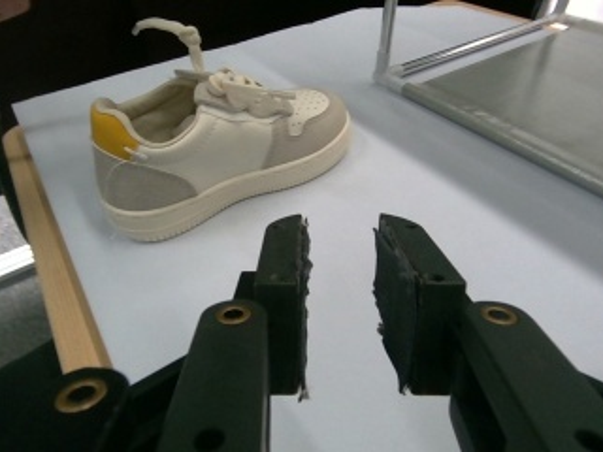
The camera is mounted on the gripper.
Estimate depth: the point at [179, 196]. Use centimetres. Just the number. 21.6
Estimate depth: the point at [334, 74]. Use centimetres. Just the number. 37.4
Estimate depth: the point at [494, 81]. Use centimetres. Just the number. 34.2
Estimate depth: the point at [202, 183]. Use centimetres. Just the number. 21.9
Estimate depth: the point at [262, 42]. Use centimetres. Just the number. 44.1
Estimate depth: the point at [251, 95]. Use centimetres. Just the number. 21.8
